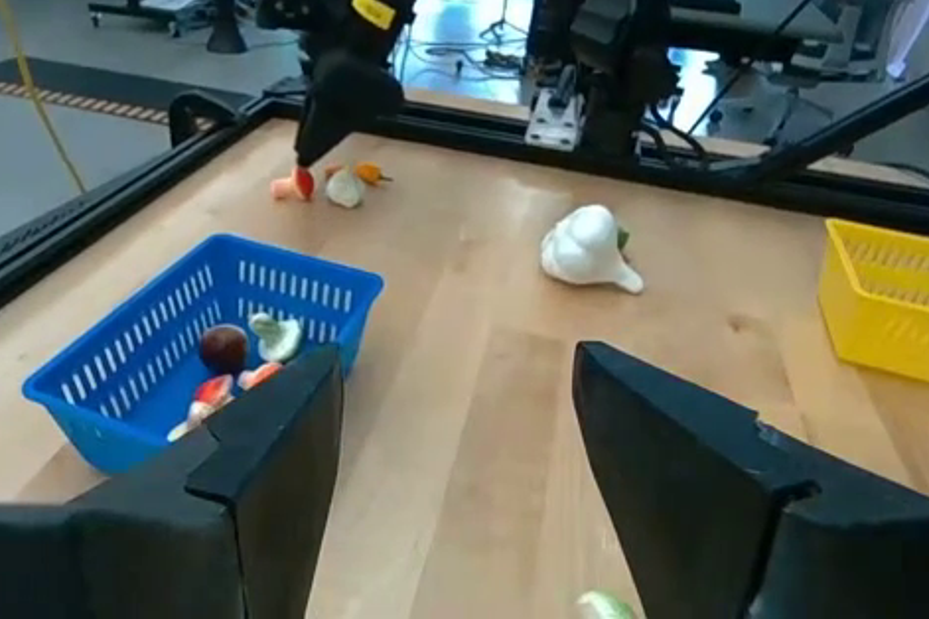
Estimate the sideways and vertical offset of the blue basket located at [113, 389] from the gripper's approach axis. 155mm to the left, then 109mm down
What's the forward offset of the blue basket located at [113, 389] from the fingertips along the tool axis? around 182mm
